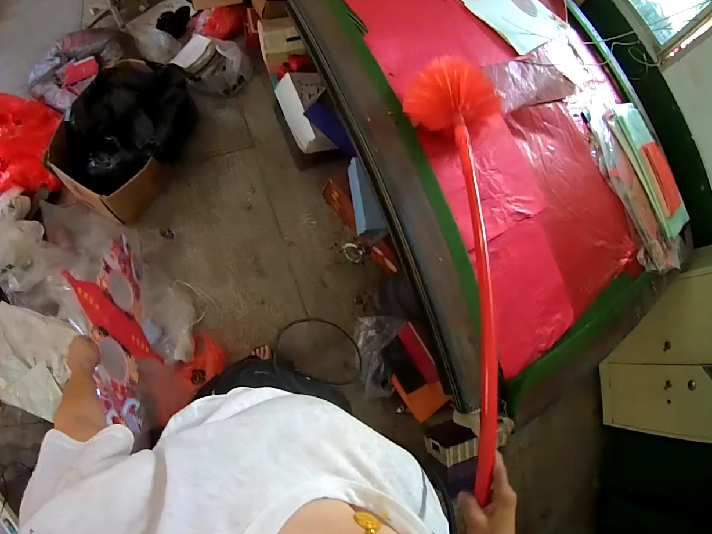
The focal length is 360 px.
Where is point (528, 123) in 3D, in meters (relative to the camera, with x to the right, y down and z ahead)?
(0.496, -0.385, 0.858)

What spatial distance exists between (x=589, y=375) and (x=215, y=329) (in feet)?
6.52

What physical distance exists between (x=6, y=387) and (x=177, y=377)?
2.676 ft

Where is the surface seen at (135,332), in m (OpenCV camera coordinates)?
(-0.531, 0.169, 0.745)

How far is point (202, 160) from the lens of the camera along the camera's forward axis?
4.682ft

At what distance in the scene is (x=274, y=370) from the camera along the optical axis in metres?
0.52

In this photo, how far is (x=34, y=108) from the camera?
43.58 inches

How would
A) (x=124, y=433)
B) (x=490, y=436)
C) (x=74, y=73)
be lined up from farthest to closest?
1. (x=74, y=73)
2. (x=490, y=436)
3. (x=124, y=433)

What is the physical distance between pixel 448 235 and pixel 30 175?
1674mm

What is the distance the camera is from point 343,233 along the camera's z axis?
4.785 feet

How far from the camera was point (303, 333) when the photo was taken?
1314 millimetres

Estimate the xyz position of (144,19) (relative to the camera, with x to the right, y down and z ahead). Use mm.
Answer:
(-1179, -1470, 1453)

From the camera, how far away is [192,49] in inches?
51.71

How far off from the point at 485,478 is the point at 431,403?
100.3 centimetres

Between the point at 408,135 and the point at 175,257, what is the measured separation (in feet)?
3.43

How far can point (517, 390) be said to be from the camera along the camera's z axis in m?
0.72

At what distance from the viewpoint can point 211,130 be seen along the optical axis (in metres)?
1.44

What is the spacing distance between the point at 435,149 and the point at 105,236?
48.44 inches

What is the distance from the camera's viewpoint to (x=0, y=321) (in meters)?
0.84

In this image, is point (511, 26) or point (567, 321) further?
point (511, 26)

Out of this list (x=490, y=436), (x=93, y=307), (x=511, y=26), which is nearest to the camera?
(x=490, y=436)

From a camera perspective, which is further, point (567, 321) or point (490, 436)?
point (567, 321)
